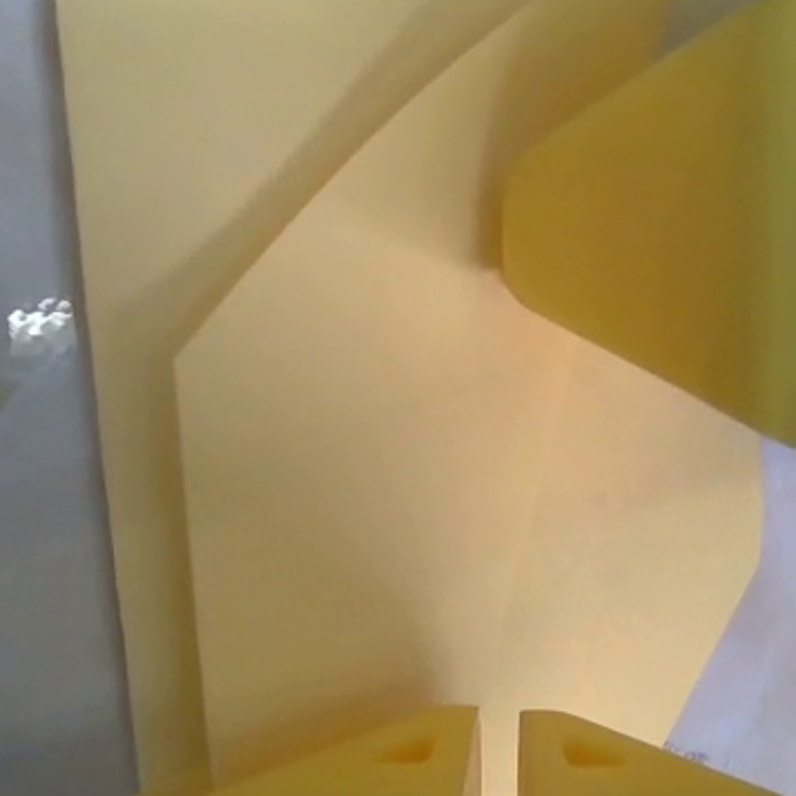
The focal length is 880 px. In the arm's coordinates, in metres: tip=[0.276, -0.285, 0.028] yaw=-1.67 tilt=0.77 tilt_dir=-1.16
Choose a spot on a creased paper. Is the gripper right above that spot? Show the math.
Creased paper: at (377, 489)
Spot straight below the gripper: (431, 708)
Gap right in the picture ≈ -0.008 m
Gap up in the picture ≈ 0.027 m
Picture right, in the arm's axes = (cos(yaw), sin(yaw)) = (cos(-1.67), sin(-1.67)) = (-0.099, -0.995)
Picture up, in the arm's axes = (-sin(yaw), cos(yaw)) = (0.995, -0.099)
Move = gap right * picture right + gap up * picture up = -0.008 * (-0.099, -0.995) + 0.027 * (0.995, -0.099) = (0.028, 0.005) m
Goal = tip + move = (0.276, -0.285) + (0.028, 0.005) = (0.304, -0.280) m
Length of the move = sqrt(0.028^2 + 0.005^2) = 0.028 m
Lined up (within 0.02 m)? 0.028 >= 0.02, so no
